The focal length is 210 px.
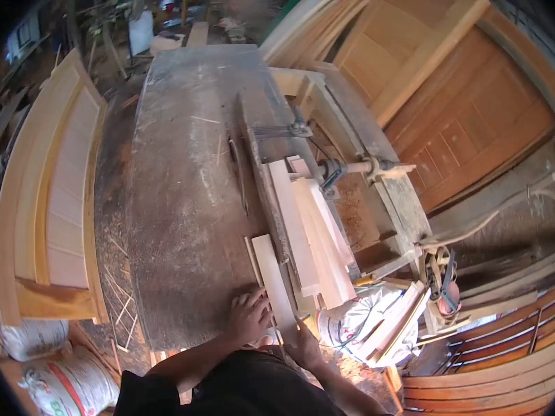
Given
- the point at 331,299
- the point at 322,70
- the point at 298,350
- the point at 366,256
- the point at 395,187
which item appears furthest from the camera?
the point at 322,70

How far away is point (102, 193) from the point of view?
4.500 feet

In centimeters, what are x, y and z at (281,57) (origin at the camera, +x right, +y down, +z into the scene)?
(2.9, -161.4, 186.3)

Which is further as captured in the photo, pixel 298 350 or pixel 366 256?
pixel 366 256

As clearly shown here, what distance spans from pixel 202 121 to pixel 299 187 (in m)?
0.463

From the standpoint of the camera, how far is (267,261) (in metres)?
0.590

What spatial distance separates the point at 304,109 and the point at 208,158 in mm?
1009

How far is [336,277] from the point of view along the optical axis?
1.816ft

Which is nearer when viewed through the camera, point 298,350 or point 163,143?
point 298,350

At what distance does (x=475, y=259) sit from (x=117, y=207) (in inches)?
123.69

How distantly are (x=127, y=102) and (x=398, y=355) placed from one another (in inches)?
127.18

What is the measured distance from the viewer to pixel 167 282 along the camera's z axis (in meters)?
0.497

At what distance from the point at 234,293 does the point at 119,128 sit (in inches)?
84.85

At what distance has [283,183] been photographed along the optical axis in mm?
651

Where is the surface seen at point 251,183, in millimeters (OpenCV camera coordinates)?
(-84, -79, 695)

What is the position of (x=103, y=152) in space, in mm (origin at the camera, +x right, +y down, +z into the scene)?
(-1682, -538, 1486)

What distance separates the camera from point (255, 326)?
0.448 m

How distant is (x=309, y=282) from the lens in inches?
21.58

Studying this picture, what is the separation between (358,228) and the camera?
5.776ft

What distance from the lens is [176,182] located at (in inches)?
24.69

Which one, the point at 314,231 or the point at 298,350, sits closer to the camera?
the point at 298,350

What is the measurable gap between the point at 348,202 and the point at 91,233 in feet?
7.147

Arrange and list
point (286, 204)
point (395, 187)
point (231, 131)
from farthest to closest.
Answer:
1. point (395, 187)
2. point (231, 131)
3. point (286, 204)
